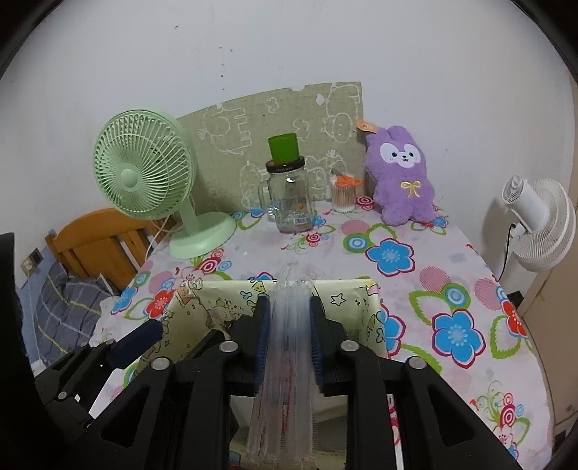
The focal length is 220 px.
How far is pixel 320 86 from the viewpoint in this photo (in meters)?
0.38

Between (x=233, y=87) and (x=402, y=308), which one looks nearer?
(x=402, y=308)

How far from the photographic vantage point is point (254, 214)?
0.54m

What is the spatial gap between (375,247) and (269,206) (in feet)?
0.98

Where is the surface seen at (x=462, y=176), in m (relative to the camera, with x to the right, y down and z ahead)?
(0.489, -0.199, 0.453)

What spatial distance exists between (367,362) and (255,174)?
1.679 ft

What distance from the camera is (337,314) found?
19.9 cm

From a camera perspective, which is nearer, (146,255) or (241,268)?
(241,268)

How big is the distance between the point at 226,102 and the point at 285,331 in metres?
0.50

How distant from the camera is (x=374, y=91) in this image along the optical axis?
37.3 centimetres

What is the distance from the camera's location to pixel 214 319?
242 millimetres

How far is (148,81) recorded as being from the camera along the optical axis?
35.8 centimetres

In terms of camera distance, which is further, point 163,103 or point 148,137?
point 163,103

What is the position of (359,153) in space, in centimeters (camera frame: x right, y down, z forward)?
(16.9, -21.8, 46.7)

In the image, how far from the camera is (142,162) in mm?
275

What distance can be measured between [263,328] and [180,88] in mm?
561

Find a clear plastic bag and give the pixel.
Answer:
(285,361)

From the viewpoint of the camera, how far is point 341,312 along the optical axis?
198mm
